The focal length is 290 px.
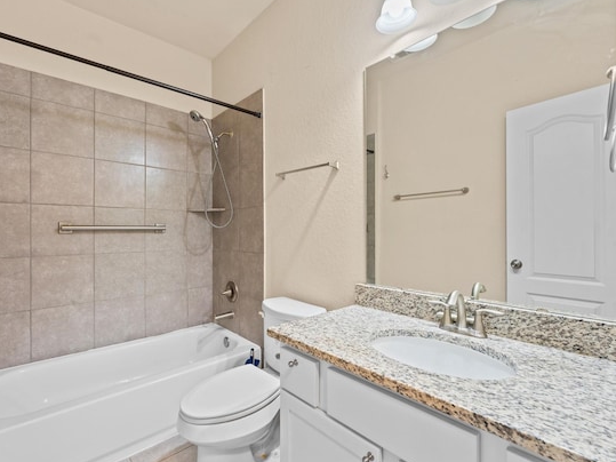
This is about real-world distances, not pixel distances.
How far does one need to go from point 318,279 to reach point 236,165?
1161 millimetres

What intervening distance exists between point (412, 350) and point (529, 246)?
504mm

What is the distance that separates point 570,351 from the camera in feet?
2.84

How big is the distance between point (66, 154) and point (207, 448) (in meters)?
1.92

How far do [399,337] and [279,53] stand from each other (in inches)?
69.6

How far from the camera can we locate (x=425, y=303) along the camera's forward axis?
1.17m

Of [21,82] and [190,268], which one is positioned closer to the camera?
[21,82]

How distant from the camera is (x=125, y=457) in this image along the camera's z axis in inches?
56.3

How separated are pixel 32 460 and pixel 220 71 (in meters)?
2.70

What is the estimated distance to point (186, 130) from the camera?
93.6 inches

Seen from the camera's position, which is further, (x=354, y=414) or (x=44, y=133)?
(x=44, y=133)

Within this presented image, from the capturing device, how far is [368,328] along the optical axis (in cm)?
105

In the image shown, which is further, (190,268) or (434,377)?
(190,268)

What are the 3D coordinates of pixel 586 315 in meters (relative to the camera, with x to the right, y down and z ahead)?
(0.78, 0.24, 0.88)

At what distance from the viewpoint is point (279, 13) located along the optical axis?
1.85 metres

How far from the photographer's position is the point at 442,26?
1.17 metres

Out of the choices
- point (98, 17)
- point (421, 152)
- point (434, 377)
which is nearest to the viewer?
point (434, 377)

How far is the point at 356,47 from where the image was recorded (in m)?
1.43

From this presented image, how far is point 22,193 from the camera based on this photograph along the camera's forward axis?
65.3 inches

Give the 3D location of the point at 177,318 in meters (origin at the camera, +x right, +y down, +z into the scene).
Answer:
(-1.06, 0.71, 2.31)

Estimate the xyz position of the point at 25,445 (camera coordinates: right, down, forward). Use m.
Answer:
(-1.22, 0.93, 1.18)

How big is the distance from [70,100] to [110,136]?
0.30 metres

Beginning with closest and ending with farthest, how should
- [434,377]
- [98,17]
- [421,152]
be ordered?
[434,377] → [421,152] → [98,17]
